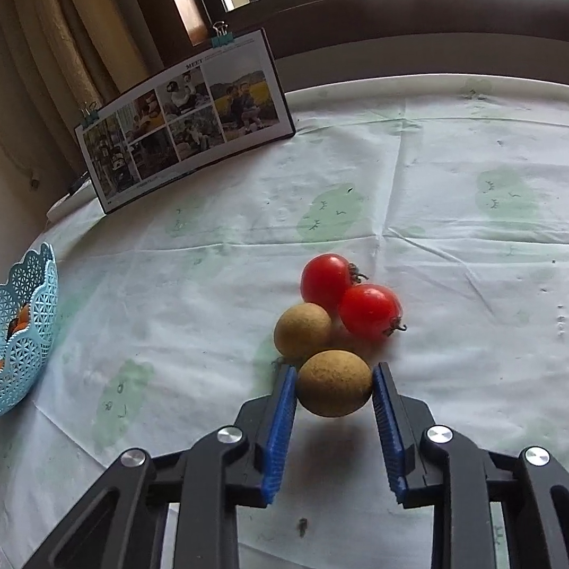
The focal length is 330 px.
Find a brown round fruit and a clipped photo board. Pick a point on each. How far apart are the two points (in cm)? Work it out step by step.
Brown round fruit: at (303, 330), depth ≈ 14.5 cm
Clipped photo board: at (189, 121), depth ≈ 33.1 cm
Difference in the image plane ≈ 27.6 cm
Depth difference = 33.1 − 14.5 = 18.6 cm
Total distance = √(difference in the image plane² + depth difference²) = √(27.6² + 18.6²) = 33.3 cm
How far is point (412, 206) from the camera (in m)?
0.212
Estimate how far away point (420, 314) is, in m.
0.156
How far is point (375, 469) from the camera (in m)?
0.115
